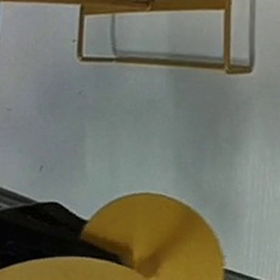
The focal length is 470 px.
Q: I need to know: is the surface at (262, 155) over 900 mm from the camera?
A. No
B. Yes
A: A
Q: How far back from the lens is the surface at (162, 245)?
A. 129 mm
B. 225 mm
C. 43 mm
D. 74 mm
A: B
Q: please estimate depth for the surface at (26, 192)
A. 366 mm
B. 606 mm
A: B
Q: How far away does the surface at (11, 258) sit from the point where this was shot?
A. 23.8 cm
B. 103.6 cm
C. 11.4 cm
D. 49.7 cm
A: A
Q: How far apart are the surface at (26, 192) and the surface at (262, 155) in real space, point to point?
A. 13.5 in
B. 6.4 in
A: A
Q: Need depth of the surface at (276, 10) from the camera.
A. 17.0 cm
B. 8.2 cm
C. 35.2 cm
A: C
